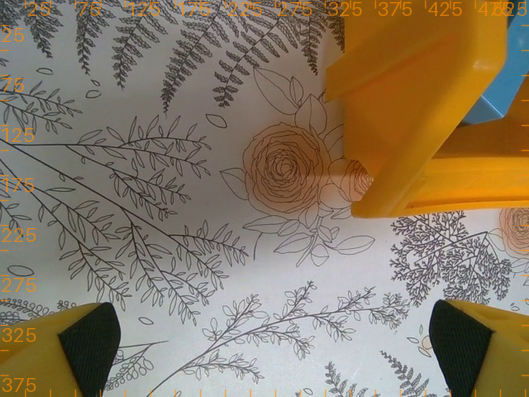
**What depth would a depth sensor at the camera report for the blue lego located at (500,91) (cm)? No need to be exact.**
13 centimetres

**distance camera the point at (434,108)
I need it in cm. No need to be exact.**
8 centimetres

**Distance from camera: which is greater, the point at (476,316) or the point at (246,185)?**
the point at (246,185)

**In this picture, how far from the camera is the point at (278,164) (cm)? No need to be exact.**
14 centimetres

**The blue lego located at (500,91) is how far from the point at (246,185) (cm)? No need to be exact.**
11 centimetres

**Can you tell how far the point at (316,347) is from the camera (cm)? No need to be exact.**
15 centimetres

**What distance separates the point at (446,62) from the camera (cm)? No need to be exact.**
8 centimetres

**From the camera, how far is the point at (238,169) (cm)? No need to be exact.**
14 centimetres

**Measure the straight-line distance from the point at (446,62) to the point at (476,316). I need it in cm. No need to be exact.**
6 centimetres

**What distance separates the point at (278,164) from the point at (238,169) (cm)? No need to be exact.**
2 centimetres

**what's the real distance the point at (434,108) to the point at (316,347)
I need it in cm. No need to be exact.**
11 centimetres

